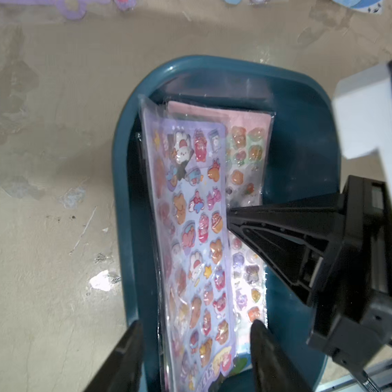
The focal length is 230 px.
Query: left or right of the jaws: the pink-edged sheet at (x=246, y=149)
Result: Right.
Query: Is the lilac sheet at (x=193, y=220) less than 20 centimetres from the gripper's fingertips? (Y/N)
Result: Y.
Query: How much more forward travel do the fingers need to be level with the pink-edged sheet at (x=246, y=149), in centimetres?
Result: 12.4 centimetres.
